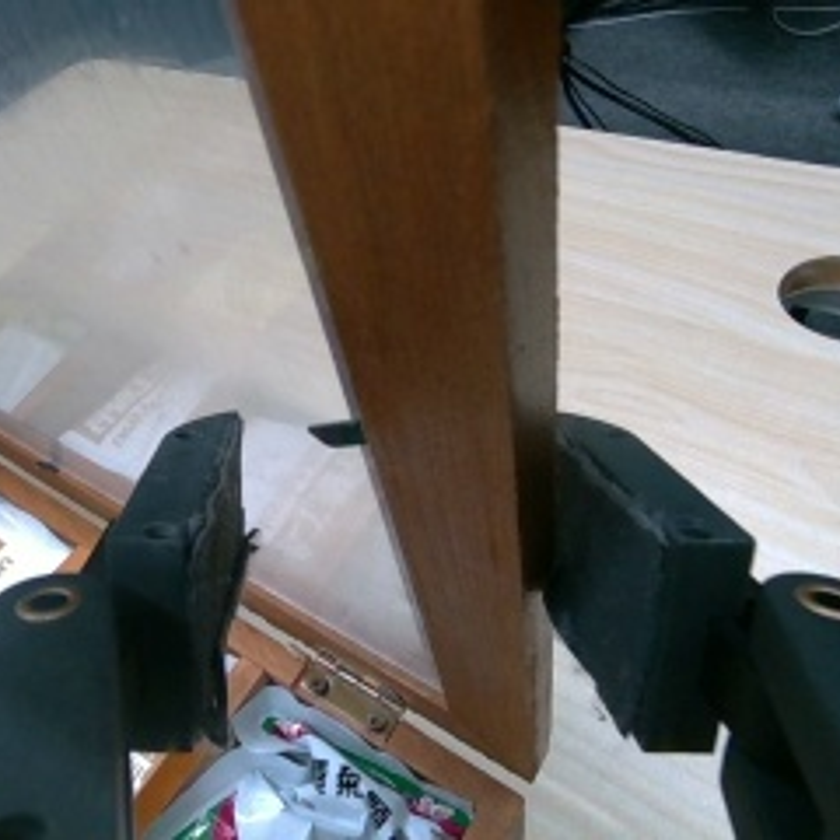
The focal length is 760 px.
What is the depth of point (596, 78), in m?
1.56
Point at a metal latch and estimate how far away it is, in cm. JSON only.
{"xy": [365, 705], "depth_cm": 17.1}
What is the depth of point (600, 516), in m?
0.08
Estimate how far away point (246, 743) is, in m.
0.18
